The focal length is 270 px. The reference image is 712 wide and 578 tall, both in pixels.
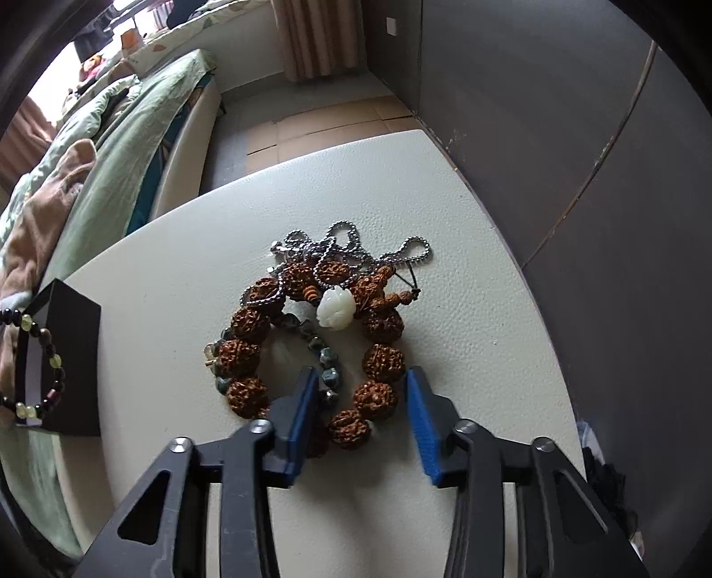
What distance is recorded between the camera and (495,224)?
0.671 m

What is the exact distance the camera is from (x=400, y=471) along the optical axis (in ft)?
0.357

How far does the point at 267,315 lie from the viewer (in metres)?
0.126

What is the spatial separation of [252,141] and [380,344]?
1.156 meters

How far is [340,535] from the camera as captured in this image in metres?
0.098

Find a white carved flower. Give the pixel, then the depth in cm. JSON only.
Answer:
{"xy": [335, 307], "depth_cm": 11.7}

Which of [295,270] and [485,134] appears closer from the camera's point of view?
[295,270]

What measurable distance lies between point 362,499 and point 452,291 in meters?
0.114

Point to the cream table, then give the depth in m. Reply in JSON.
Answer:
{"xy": [178, 289], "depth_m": 0.157}

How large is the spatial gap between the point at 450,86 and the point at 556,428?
34.12 inches

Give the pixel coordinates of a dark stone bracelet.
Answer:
(321,351)

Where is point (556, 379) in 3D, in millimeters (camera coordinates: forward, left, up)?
(112, -102, -38)

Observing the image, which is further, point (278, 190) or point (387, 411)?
point (278, 190)

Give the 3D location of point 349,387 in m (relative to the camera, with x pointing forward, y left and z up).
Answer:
(0.126, 0.005, -0.038)

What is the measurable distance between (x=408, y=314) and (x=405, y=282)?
1.8cm

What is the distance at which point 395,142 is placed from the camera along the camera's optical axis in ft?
0.607

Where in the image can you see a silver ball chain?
(352, 249)

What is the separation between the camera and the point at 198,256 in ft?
0.542

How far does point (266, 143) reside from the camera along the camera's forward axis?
90.2cm

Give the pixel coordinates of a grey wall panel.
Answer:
[579, 156]

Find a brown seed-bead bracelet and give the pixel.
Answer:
[383,363]

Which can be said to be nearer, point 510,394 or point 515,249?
point 510,394

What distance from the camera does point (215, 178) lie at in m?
0.853
